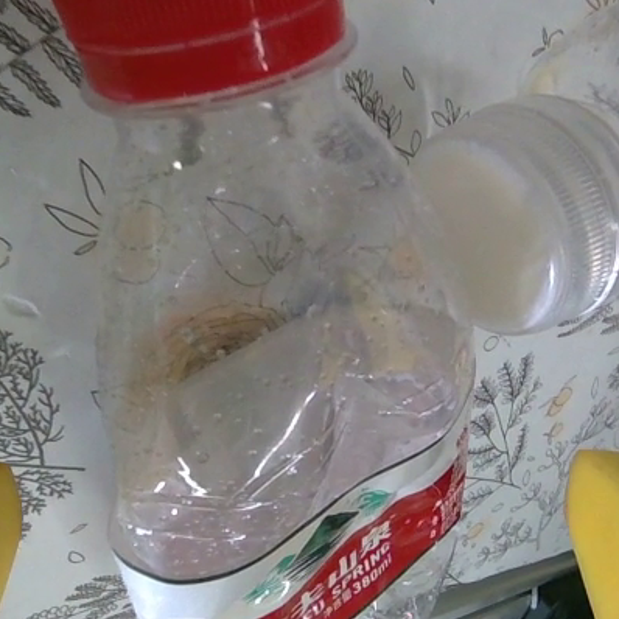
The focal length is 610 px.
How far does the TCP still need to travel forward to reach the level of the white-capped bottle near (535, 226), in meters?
~0.020m

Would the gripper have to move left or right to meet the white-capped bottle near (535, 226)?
Right

